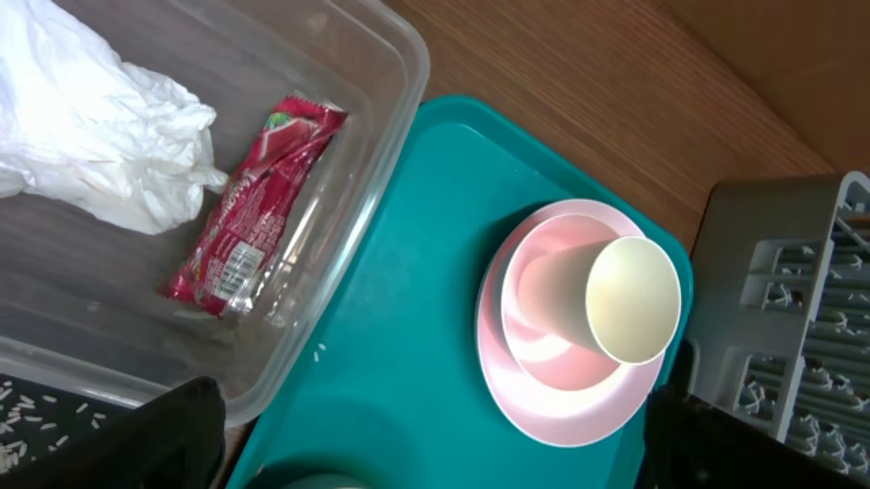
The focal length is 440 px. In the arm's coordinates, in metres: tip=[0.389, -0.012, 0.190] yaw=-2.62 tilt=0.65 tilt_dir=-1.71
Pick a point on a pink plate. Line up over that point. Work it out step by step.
Pink plate: at (566, 419)
Where the gripper would land: (302, 311)
Gap right in the image ~ 0.198 m
Gap up in the image ~ -0.091 m
Image right, in the arm's axes = (cos(yaw), sin(yaw)) = (cos(-2.62), sin(-2.62)) = (-0.867, -0.498)
Image up, in the arm's axes = (-sin(yaw), cos(yaw)) = (0.498, -0.867)
Move = gap right * image right + gap up * image up = 0.198 * (-0.867, -0.498) + (-0.091) * (0.498, -0.867) = (-0.217, -0.020) m
New position = tip + move = (0.389, -0.012) + (-0.217, -0.020) = (0.172, -0.032) m
Distance to move = sqrt((-0.217)**2 + (-0.020)**2) = 0.218 m
Lined up before moving (within 0.02 m)? 0.218 >= 0.02, so no
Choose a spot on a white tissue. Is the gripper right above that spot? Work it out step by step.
White tissue: at (106, 137)
Where the gripper would land: (302, 311)
Gap right in the image ~ -0.095 m
Gap up in the image ~ 0.087 m
Image right, in the arm's axes = (cos(yaw), sin(yaw)) = (cos(-2.62), sin(-2.62)) = (-0.867, -0.498)
Image up, in the arm's axes = (-sin(yaw), cos(yaw)) = (0.498, -0.867)
Move = gap right * image right + gap up * image up = -0.095 * (-0.867, -0.498) + 0.087 * (0.498, -0.867) = (0.126, -0.028) m
New position = tip + move = (0.389, -0.012) + (0.126, -0.028) = (0.515, -0.040) m
Distance to move = sqrt(0.126**2 + (-0.028)**2) = 0.129 m
Lined up (within 0.02 m)? 0.129 >= 0.02, so no
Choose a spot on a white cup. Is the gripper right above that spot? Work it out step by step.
White cup: at (600, 287)
Where the gripper would land: (302, 311)
Gap right in the image ~ 0.151 m
Gap up in the image ~ 0.017 m
Image right, in the arm's axes = (cos(yaw), sin(yaw)) = (cos(-2.62), sin(-2.62)) = (-0.867, -0.498)
Image up, in the arm's axes = (-sin(yaw), cos(yaw)) = (0.498, -0.867)
Move = gap right * image right + gap up * image up = 0.151 * (-0.867, -0.498) + 0.017 * (0.498, -0.867) = (-0.122, -0.090) m
New position = tip + move = (0.389, -0.012) + (-0.122, -0.090) = (0.267, -0.102) m
Distance to move = sqrt((-0.122)**2 + (-0.090)**2) = 0.152 m
Lined up (within 0.02 m)? 0.152 >= 0.02, so no
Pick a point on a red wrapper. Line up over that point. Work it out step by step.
Red wrapper: at (237, 243)
Where the gripper would land: (302, 311)
Gap right in the image ~ -0.038 m
Gap up in the image ~ 0.039 m
Image right, in the arm's axes = (cos(yaw), sin(yaw)) = (cos(-2.62), sin(-2.62)) = (-0.867, -0.498)
Image up, in the arm's axes = (-sin(yaw), cos(yaw)) = (0.498, -0.867)
Move = gap right * image right + gap up * image up = -0.038 * (-0.867, -0.498) + 0.039 * (0.498, -0.867) = (0.052, -0.015) m
New position = tip + move = (0.389, -0.012) + (0.052, -0.015) = (0.441, -0.027) m
Distance to move = sqrt(0.052**2 + (-0.015)**2) = 0.054 m
Lined up before moving (within 0.02 m)? 0.054 >= 0.02, so no
